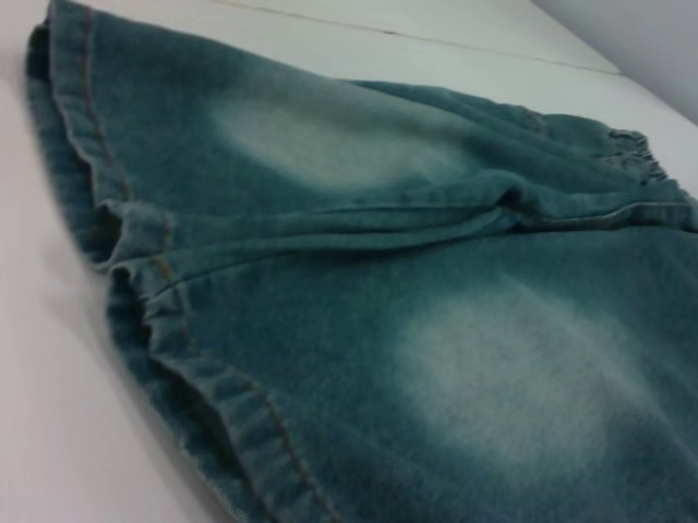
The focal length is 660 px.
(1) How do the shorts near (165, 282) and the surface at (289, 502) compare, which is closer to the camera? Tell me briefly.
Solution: I'd say the surface at (289, 502).
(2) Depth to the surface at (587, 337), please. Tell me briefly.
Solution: It's 0.352 meters away.
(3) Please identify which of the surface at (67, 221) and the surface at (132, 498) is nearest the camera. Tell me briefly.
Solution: The closer one is the surface at (132, 498).
